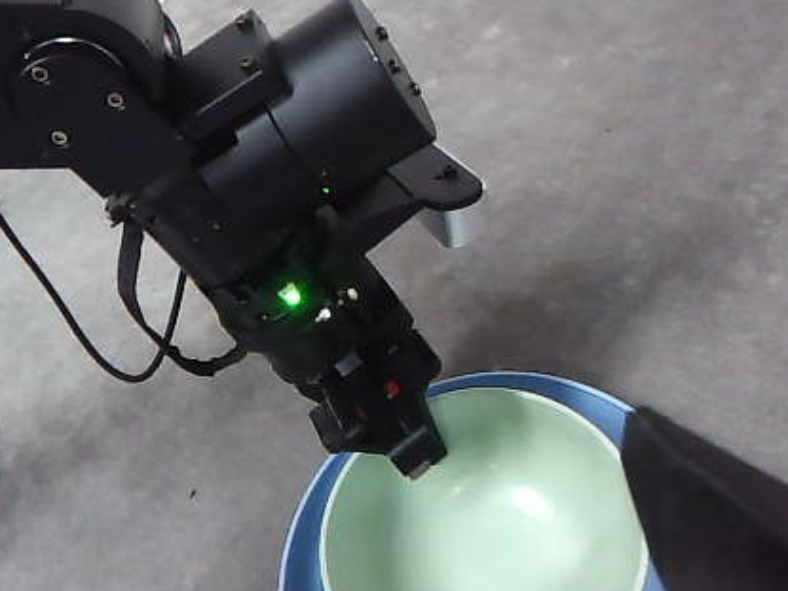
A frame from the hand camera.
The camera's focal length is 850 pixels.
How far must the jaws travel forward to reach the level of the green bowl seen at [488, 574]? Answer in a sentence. Along where the gripper points, the separation between its tips and the green bowl seen at [488, 574] is 20.5 cm.
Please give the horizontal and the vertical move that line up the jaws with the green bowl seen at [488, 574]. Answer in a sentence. To face the green bowl seen at [488, 574] head-on, the hand should translate 8.2 cm to the right and 21.7 cm down.
